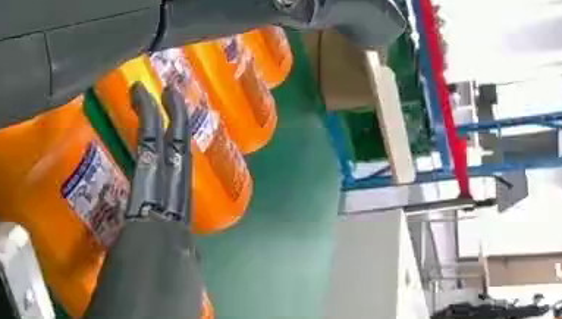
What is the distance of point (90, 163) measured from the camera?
0.348 meters

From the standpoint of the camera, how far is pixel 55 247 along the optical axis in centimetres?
33.3

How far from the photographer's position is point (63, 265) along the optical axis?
338mm

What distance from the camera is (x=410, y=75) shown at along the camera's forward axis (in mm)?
3135

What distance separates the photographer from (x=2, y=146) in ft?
1.012

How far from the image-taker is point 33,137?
1.040ft

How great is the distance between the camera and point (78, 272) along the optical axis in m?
0.345

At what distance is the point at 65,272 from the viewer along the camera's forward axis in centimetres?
34.1
